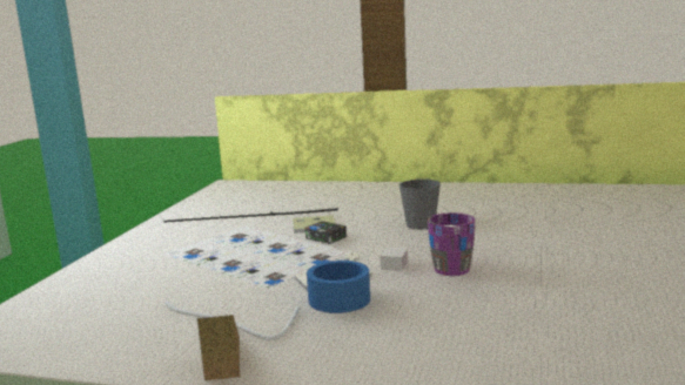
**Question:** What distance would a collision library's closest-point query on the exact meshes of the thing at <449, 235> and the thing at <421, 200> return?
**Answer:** Approx. 17.5 centimetres

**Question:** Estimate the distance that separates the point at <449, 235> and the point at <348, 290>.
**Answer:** Approx. 20.3 centimetres

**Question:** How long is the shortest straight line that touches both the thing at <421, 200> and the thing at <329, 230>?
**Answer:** Approx. 12.5 centimetres

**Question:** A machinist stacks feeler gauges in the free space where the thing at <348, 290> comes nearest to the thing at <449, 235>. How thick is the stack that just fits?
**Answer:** Approx. 13.0 centimetres

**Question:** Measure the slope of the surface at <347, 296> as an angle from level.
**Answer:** Approx. 90°

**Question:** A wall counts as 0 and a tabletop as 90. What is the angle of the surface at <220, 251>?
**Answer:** Approx. 90°

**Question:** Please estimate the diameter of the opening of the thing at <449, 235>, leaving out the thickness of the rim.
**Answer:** Approx. 6.8 centimetres

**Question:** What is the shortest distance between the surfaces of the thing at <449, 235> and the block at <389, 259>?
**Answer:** Approx. 4.6 centimetres

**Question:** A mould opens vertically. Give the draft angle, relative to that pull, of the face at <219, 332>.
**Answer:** Approx. 0°

